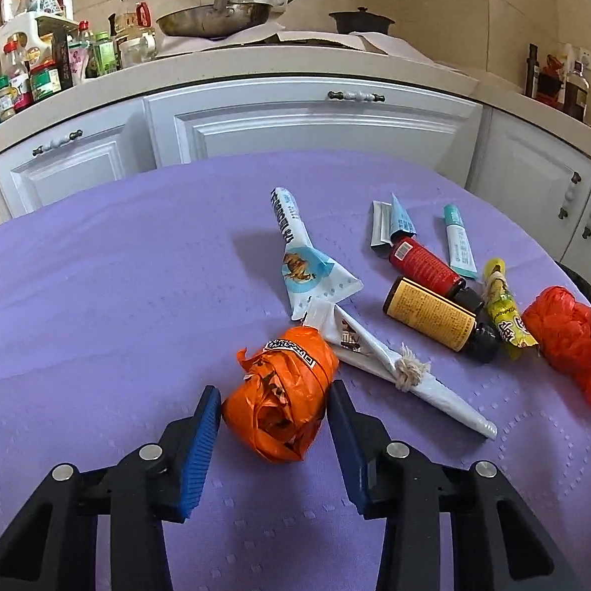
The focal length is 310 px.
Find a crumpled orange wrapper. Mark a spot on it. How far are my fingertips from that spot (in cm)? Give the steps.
Where the fingertips would meet: at (271, 397), depth ~ 13.1 cm
Crumpled orange wrapper: at (282, 394), depth ~ 10.1 cm
Forward = object depth - fingertip depth = 10.1 - 13.1 = -3.0 cm
Right of the fingertips ~ 0.3 cm
Down from the fingertips ~ -0.9 cm
Distance = sqrt(forward**2 + right**2 + down**2) = sqrt((-3.0)**2 + 0.3**2 + (-0.9)**2) = 3.1 cm
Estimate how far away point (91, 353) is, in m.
0.16
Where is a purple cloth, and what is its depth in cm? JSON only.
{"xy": [69, 306], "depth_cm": 18.9}
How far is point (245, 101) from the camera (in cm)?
44.8
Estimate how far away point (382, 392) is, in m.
0.14
